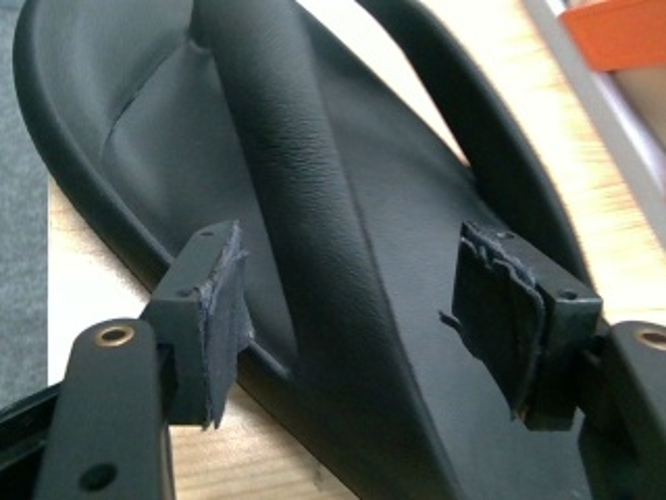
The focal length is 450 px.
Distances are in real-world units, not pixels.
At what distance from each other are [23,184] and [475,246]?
94.0 centimetres

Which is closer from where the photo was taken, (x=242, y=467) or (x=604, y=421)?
(x=604, y=421)

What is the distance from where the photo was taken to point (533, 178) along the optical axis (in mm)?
173

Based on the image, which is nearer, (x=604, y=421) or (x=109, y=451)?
(x=109, y=451)

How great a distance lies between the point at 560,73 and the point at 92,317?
245 millimetres

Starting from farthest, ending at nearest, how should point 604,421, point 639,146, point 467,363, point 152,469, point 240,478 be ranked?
point 639,146
point 467,363
point 240,478
point 604,421
point 152,469

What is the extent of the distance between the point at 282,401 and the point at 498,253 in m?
0.058

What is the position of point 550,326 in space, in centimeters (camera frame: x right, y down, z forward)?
(3.5, 1.2, 7.5)

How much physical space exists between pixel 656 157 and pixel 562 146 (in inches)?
1.68

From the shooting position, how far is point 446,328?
16.1cm

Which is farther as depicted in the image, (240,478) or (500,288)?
(240,478)

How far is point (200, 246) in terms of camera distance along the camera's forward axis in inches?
3.51

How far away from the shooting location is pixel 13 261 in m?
0.750

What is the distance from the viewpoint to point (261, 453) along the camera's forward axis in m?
0.129

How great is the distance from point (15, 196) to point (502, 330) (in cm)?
94.4

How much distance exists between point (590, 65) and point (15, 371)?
83.8 centimetres

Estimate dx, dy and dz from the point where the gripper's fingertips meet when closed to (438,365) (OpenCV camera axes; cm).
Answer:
(3.2, 3.6, 4.0)

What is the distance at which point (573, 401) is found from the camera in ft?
0.261

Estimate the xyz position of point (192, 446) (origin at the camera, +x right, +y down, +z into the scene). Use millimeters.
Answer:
(-40, 55, 124)

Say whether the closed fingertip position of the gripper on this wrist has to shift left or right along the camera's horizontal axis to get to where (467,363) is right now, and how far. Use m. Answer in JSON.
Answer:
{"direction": "right", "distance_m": 0.042}

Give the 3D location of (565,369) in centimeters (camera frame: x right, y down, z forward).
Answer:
(3.9, 2.0, 7.8)

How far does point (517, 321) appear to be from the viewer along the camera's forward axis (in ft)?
0.274

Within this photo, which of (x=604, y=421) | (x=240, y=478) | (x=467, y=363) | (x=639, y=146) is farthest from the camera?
(x=639, y=146)

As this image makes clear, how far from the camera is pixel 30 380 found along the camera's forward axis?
2.274ft

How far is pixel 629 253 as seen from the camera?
20.4 cm

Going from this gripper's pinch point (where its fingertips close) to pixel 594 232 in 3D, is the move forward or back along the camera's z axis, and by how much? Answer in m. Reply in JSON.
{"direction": "forward", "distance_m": 0.091}

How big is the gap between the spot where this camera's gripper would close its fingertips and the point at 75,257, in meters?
0.085
